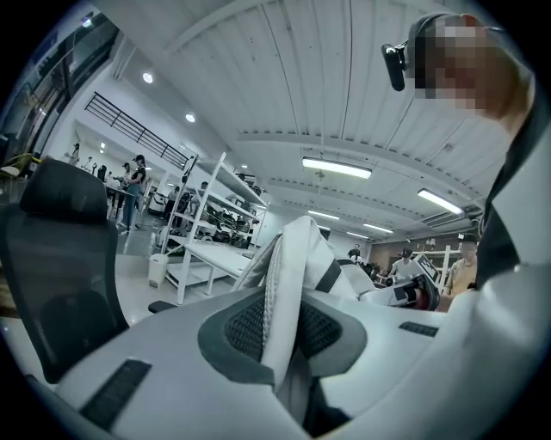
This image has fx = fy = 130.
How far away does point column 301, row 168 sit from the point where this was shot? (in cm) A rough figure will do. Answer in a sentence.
The photo places point column 301, row 168 at a depth of 312 centimeters.
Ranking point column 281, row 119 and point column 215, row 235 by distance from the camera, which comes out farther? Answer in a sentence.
Of the two, point column 281, row 119 and point column 215, row 235, the farther is point column 215, row 235.
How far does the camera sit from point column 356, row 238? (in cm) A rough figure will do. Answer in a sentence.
From the lens, point column 356, row 238 is about 483 centimeters away.
